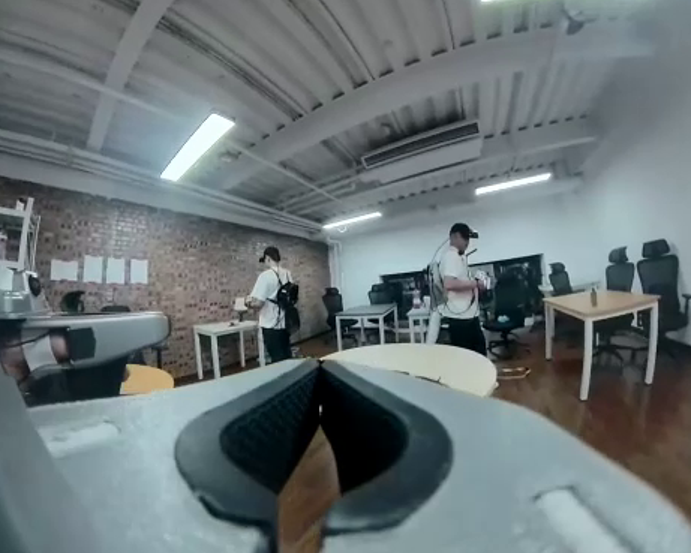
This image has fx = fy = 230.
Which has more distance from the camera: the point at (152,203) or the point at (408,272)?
the point at (408,272)
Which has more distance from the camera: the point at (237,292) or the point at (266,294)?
the point at (237,292)
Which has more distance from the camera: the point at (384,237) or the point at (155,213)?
the point at (384,237)
